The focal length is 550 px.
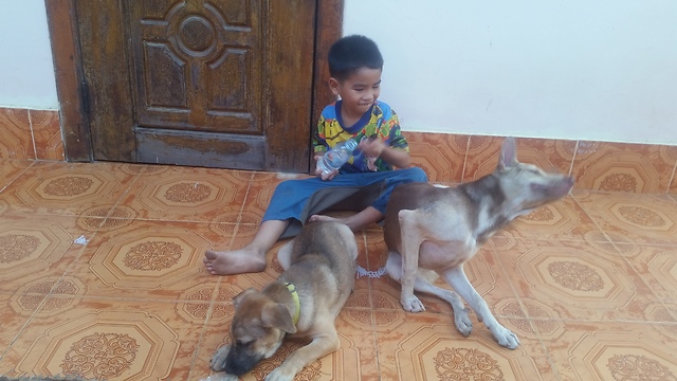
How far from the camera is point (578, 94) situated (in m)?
3.57

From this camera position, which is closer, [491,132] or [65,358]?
[65,358]

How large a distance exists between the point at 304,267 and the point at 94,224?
1.39 metres

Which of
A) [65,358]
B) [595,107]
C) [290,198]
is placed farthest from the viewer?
[595,107]

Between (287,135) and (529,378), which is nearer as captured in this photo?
(529,378)

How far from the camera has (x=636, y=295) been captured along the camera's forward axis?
106 inches

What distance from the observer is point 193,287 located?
255cm

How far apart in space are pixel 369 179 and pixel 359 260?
0.53 meters

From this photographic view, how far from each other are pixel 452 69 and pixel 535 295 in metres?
1.55

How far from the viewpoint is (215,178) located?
3676 mm

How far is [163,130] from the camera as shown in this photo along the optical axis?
373cm

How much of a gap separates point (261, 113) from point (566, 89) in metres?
2.00

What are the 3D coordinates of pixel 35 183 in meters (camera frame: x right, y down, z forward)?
(-1.90, -0.04, 3.43)

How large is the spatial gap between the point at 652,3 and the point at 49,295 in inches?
146

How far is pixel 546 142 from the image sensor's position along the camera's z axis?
3660 millimetres

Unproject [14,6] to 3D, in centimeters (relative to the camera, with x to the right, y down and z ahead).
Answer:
(-200, -113, 338)

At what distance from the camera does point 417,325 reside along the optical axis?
94.4 inches

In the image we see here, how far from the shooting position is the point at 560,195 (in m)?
2.14

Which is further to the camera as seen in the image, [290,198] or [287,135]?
[287,135]

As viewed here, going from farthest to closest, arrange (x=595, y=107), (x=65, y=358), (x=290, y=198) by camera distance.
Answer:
1. (x=595, y=107)
2. (x=290, y=198)
3. (x=65, y=358)

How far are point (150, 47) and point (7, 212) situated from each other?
4.26ft

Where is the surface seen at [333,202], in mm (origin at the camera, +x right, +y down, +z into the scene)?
(-27, 70, 3156)

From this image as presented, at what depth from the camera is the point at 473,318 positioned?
246 centimetres
